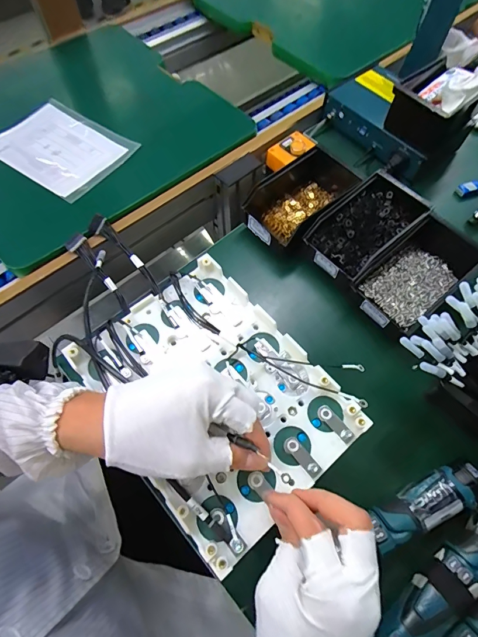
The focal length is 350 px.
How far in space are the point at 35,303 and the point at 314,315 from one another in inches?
16.90

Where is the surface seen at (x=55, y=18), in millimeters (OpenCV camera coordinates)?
(-431, -703, 832)

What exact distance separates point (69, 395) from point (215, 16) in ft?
3.273

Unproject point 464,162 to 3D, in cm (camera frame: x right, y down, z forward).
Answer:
(42.5, -29.5, 67.0)

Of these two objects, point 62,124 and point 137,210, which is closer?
point 137,210

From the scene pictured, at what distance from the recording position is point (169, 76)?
72.3cm

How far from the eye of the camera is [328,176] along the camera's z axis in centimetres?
63.6

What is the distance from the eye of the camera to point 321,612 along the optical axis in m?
0.212

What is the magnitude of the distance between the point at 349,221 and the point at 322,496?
406mm

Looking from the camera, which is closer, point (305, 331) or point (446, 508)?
point (446, 508)

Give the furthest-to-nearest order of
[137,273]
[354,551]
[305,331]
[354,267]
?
1. [137,273]
2. [305,331]
3. [354,267]
4. [354,551]

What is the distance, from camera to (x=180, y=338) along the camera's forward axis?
359 mm

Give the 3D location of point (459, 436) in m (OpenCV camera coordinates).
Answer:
(0.282, 0.152, 0.455)

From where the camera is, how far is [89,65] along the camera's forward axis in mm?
799

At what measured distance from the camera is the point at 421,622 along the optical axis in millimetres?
347

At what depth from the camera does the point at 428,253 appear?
0.550 metres

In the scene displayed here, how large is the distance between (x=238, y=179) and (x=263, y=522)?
520 mm

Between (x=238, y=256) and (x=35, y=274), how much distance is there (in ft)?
0.998

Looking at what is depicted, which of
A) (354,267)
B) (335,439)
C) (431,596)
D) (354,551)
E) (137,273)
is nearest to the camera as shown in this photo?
(354,551)

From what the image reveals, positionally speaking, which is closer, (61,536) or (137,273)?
(61,536)

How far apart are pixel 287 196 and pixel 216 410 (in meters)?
0.463

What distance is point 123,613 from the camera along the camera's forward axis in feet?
1.179

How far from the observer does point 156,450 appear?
0.240m
